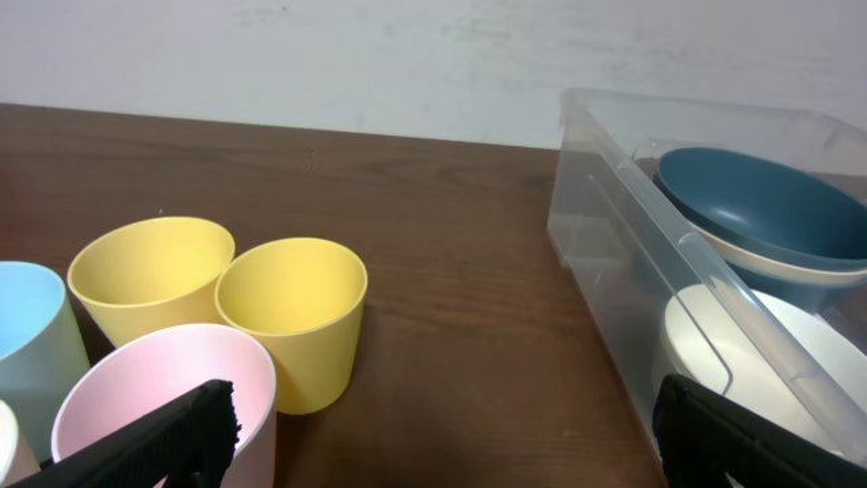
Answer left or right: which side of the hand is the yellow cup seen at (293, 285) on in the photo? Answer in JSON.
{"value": "left"}
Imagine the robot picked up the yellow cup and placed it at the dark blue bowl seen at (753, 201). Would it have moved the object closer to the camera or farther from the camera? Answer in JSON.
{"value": "farther"}
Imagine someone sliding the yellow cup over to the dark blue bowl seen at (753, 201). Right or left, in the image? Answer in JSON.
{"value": "right"}
